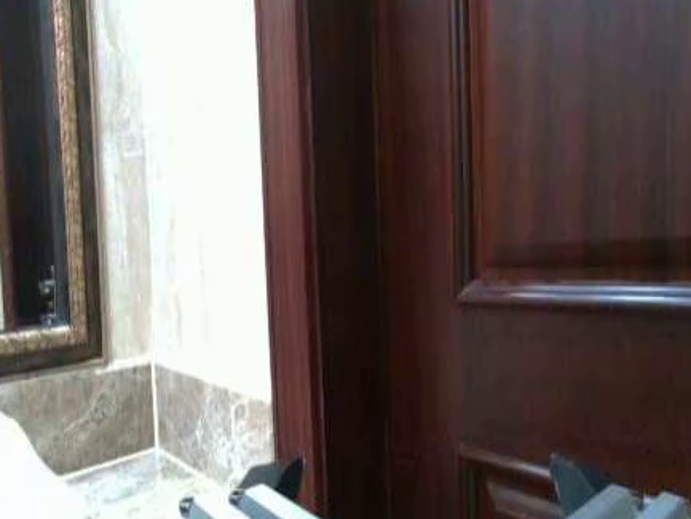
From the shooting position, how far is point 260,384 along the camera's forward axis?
0.662m

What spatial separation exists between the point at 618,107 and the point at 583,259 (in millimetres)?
100

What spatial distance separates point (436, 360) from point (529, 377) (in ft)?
0.383

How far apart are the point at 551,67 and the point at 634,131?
90 millimetres

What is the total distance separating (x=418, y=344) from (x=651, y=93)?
0.307 m

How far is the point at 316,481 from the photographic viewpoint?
0.584 meters

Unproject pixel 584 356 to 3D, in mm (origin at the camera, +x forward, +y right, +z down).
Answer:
(444, 216, 65)

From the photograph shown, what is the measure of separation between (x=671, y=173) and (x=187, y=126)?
675 millimetres

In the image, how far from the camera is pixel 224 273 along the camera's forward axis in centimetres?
74.7

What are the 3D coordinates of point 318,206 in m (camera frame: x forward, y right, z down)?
(0.589, -0.027, -0.043)

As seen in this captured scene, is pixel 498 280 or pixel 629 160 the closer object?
pixel 629 160

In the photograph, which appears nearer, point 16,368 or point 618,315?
point 618,315

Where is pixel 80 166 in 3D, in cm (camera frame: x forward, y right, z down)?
(84.1, -39.6, -10.3)

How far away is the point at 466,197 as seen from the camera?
1.773 ft

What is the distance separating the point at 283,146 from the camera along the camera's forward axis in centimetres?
59.3

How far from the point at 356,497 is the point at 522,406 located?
0.225 m

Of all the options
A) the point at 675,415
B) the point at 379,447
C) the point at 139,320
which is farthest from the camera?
the point at 139,320

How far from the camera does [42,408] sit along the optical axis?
2.661 ft

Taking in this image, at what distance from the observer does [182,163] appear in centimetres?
85.0

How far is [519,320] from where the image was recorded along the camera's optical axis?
0.495 m

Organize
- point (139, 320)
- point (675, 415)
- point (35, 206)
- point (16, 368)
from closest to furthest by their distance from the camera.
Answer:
point (675, 415) → point (16, 368) → point (139, 320) → point (35, 206)

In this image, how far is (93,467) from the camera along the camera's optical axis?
0.850 m

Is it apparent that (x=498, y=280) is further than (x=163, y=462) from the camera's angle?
No
